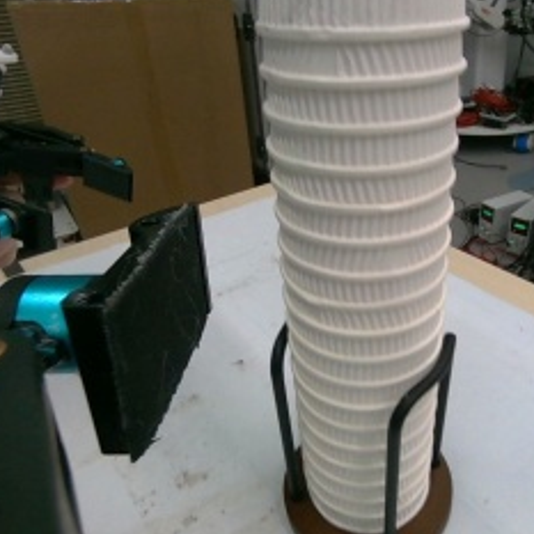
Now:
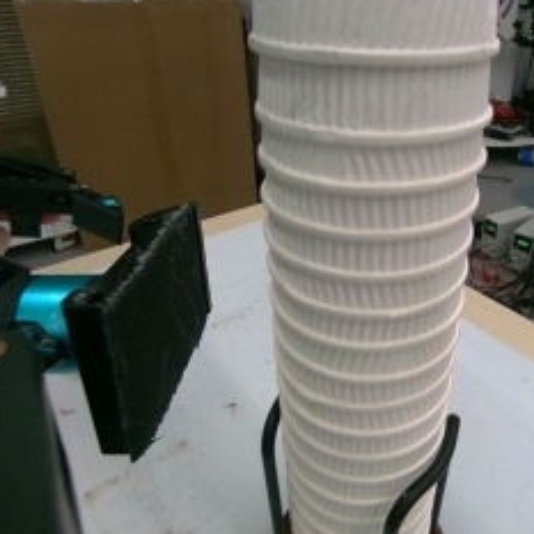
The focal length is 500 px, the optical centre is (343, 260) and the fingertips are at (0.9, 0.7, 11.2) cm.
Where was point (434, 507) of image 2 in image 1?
[435, 429]
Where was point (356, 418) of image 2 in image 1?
[357, 341]
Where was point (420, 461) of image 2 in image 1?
[420, 367]
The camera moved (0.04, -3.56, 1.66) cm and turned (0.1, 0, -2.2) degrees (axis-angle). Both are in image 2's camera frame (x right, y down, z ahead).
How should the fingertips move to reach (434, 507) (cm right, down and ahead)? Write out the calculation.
Match in image 1: (435, 429)
Lens distortion: small
Corrected for the turn = (435, 429) rotated by (-0.1, 0, 2.2) degrees = (428, 433)
Parallax in y = 433 - 507 = -74 px
Pixels from centre = 433 - 260 = 173 px
Depth = (focal length * move down - pixels from centre * move ahead) / parallax = (500 * (-3.56) - 173 * 1.66) / (-74) = (-1780 - 287.18) / (-74) = -2067.18 / (-74) = 27.9 cm
Right of the camera ≈ 5.1 cm
Down from the camera ≈ 13.9 cm
From the fingertips = (right, down, depth) - fingertips = (5.1, 13.9, 27.9) - (0.9, 0.7, 11.2) = (4.2, 13.2, 16.7) cm
Between the fingers? no
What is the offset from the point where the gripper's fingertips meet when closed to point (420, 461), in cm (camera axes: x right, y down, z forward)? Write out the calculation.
Match in image 1: (420, 367)
Lens distortion: small
Corrected for the turn = (420, 367) rotated by (-0.1, 0, 2.2) degrees = (416, 371)
Parallax in y = 371 - 461 = -90 px
Pixels from centre = 371 - 260 = 111 px
Depth = (focal length * move down - pixels from centre * move ahead) / parallax = (500 * (-3.56) - 111 * 1.66) / (-90) = (-1780 - 184.26) / (-90) = -1964.26 / (-90) = 21.8 cm
Right of the camera = (x - centre x) * depth / focal length = (420 - 343) * 21.8 / 500 = 3.4 cm
Down from the camera = (y - centre y) * depth / focal length = (461 - 260) * 21.8 / 500 = 8.8 cm
From the fingertips = (right, down, depth) - fingertips = (3.4, 8.8, 21.8) - (0.9, 0.7, 11.2) = (2.5, 8.1, 10.6) cm
Between the fingers? no
